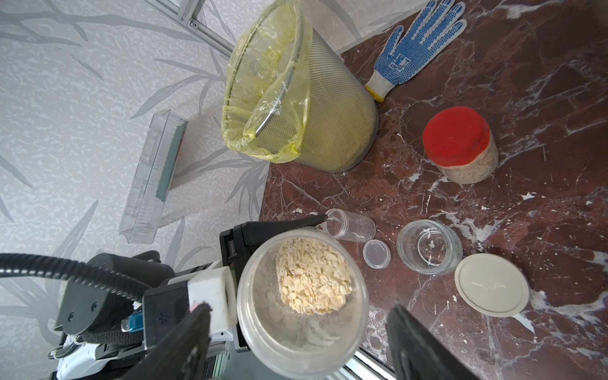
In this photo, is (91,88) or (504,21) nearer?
(504,21)

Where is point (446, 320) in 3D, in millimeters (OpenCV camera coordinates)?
(243, 195, 345)

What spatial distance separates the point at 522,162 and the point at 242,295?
42.5cm

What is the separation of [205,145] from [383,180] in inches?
24.14

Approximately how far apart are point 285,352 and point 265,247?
5.0 centimetres

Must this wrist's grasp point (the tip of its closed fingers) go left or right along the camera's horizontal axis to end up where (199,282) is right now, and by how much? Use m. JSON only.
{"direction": "left", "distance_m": 0.057}

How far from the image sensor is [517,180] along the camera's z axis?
0.32m

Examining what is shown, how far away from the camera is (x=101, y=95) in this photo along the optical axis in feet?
1.92

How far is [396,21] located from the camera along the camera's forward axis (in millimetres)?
534

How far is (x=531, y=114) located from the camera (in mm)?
319

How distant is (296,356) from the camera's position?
109 millimetres

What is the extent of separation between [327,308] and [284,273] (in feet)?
0.13

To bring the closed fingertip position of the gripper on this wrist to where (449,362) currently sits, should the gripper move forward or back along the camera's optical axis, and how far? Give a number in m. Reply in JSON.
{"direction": "back", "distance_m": 0.033}

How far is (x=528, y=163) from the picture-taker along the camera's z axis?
0.31 meters

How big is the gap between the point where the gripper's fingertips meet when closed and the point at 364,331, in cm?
4.7

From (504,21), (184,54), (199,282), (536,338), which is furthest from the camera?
(184,54)

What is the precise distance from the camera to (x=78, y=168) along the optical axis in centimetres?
56.5

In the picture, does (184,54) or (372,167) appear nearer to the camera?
(372,167)

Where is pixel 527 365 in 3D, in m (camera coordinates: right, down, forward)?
(0.299, 0.210, 0.276)

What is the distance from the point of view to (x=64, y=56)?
0.54 meters

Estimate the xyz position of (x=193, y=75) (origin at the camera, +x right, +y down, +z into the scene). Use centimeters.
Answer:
(-35.3, -36.8, 73.0)

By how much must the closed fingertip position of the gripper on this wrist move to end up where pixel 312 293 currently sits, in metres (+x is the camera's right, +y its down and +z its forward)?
(0.011, 0.021, 0.065)

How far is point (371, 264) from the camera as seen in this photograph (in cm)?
44.6

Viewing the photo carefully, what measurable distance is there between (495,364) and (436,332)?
2.84 inches

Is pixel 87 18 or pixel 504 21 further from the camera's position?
pixel 87 18

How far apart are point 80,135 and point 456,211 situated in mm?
886

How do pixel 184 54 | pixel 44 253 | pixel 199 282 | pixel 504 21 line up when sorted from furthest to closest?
pixel 184 54
pixel 44 253
pixel 504 21
pixel 199 282
